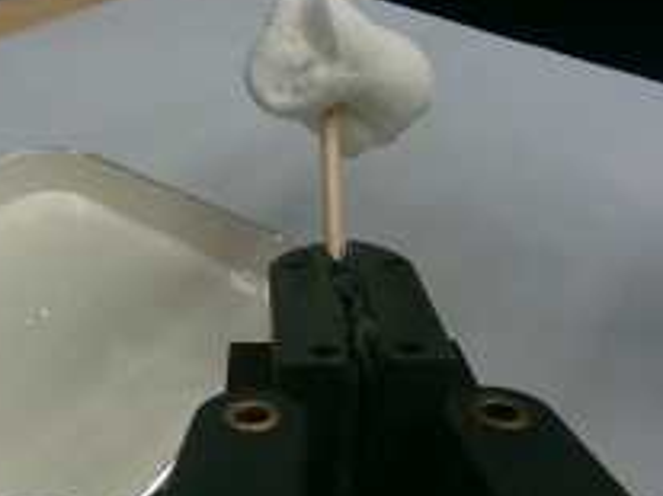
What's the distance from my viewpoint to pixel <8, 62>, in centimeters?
Close to 39 cm.
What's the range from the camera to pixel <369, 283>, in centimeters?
Looks like 10 cm.
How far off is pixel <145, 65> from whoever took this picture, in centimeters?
It's 41 cm away.
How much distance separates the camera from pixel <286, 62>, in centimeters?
Estimated at 12 cm.
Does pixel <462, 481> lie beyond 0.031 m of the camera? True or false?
true
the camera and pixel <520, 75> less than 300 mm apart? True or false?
false
